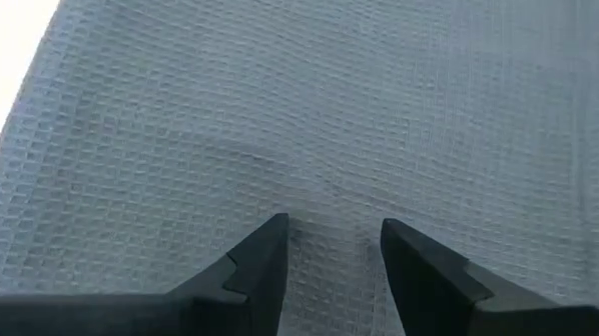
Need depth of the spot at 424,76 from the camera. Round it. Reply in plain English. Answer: About 14 centimeters from the camera.
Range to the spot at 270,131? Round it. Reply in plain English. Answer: 13 centimeters or so.
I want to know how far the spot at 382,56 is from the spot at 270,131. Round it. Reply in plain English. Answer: Close to 6 centimeters.
